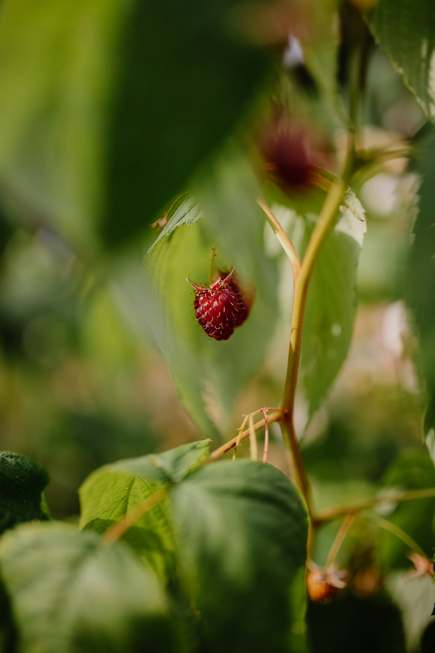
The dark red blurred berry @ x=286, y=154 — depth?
That's 20.4 cm.

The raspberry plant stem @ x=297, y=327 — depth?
That's 16.9 cm.

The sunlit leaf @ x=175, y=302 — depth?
That's 19.8 cm.

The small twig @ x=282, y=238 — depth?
That's 17.7 cm.

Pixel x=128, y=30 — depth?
That's 11.5 cm.

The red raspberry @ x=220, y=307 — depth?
That's 19.5 cm.

